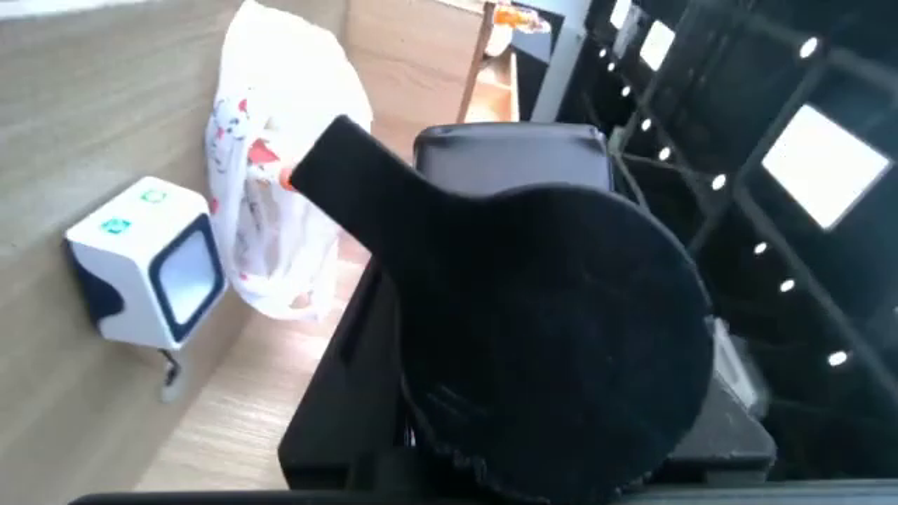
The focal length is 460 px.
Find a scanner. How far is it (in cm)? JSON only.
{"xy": [148, 274], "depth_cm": 33.9}
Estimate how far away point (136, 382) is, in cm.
46.7
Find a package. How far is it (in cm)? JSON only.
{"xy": [281, 119], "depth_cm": 52.7}
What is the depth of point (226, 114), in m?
0.457
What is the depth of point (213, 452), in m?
0.561
